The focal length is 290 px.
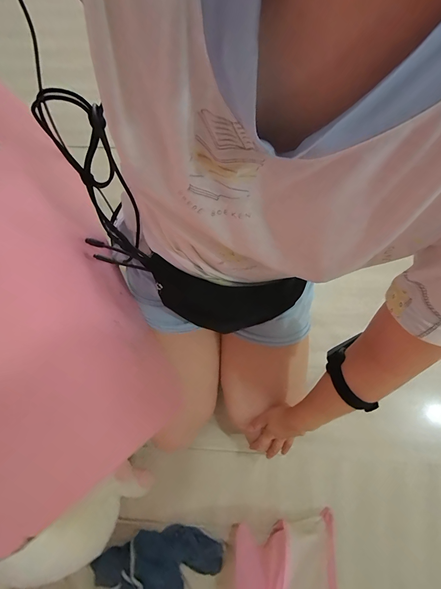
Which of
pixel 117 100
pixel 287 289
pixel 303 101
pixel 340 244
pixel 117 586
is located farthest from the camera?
pixel 117 586

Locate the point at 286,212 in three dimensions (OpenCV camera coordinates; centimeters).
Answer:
(5.4, -6.6, 23.3)

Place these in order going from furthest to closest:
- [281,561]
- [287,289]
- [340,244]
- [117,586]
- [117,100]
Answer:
1. [117,586]
2. [281,561]
3. [287,289]
4. [340,244]
5. [117,100]

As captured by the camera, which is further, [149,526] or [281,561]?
[149,526]

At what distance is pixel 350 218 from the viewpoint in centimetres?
21.2

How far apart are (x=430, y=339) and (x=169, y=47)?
0.284 m

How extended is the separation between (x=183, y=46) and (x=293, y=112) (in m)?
0.073

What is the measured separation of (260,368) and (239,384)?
0.054m

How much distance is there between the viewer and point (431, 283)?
229 millimetres

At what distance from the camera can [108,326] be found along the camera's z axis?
0.412 meters

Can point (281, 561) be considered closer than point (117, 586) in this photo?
Yes

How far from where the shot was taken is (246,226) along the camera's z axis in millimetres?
260

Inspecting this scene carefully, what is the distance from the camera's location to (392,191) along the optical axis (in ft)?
0.611

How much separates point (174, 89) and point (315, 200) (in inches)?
4.67

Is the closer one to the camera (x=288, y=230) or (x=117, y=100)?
(x=117, y=100)

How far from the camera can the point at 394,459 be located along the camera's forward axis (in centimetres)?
66.5

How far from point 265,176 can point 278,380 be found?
1.329 feet

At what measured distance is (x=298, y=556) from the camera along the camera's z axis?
545mm

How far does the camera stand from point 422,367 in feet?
1.025

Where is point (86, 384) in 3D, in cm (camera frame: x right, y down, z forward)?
(-15.5, 10.4, 33.1)

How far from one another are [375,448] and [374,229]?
664 millimetres

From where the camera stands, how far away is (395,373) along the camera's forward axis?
0.332m

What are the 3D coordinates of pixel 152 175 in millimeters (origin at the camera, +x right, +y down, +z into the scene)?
(-55, -97, 233)
